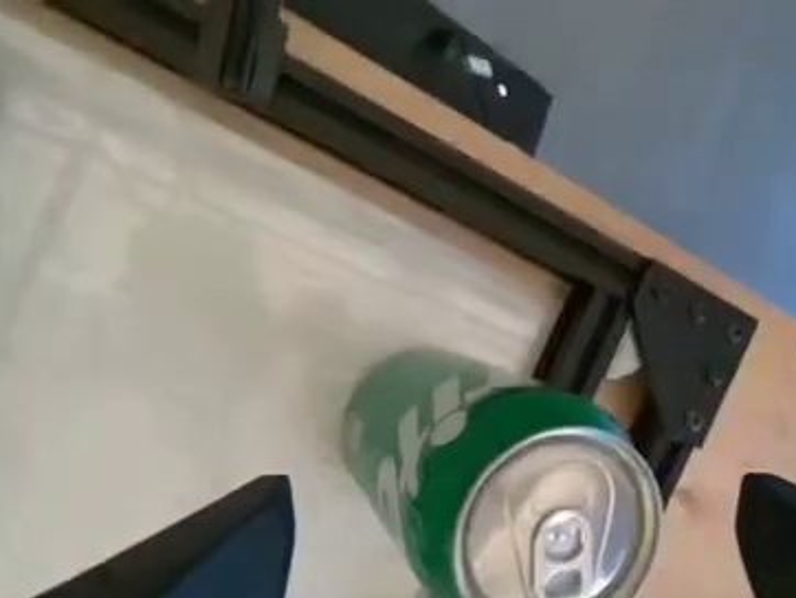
how far ahead of the gripper tips is the black frame rail at <216, 40> along its axis
[inches] Return JSON.

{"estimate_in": 5.8}

how far ahead of the gripper tips is the can along its axis
[inches] Return JSON.

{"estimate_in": 1.9}

The black frame rail at <216, 40> is the target. How far do I shift sideways and vertically to align (inches)? Return JSON. Positive means right and up.

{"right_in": -3.3, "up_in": 3.2}

